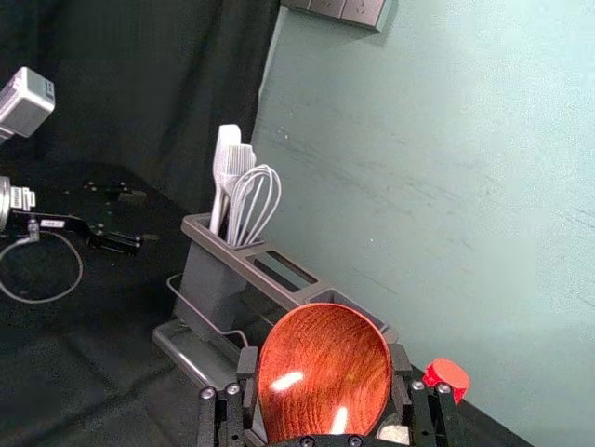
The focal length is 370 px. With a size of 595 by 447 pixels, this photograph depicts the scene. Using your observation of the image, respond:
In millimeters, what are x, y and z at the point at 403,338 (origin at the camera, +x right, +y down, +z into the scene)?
(255, 274, 877)

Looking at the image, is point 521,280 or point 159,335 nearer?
point 159,335

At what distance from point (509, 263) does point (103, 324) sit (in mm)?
719

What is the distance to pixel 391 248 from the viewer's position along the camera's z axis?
33.70 inches

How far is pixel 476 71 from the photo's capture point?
27.66 inches

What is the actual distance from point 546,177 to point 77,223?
75.9 centimetres

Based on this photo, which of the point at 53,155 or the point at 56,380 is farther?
the point at 53,155

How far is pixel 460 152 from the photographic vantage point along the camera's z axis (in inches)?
29.26

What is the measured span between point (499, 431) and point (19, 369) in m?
0.571

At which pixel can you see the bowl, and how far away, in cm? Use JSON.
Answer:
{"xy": [324, 373], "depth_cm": 16.3}

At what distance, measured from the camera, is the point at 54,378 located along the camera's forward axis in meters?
0.349

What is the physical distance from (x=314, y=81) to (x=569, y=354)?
0.793m

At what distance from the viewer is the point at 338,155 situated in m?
0.893

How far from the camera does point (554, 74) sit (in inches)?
25.10

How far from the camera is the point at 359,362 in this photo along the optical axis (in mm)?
161

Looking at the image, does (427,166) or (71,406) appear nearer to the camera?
(71,406)

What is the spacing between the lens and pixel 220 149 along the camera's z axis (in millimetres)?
379

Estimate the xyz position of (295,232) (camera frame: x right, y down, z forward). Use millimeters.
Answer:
(-5, 22, 998)
